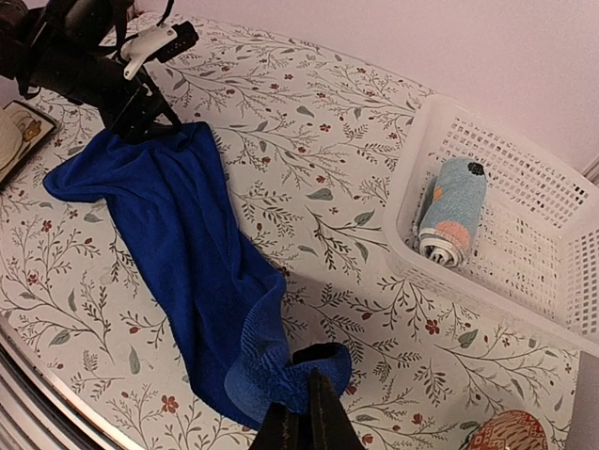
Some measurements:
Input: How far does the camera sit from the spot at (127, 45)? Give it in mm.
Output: 288 millimeters
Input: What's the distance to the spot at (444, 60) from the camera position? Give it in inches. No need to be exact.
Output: 20 inches
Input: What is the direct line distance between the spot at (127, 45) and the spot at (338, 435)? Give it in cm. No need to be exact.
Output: 39 centimeters
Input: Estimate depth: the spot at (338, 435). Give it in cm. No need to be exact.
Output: 6 centimeters
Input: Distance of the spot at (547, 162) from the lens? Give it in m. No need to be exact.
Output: 0.35 meters
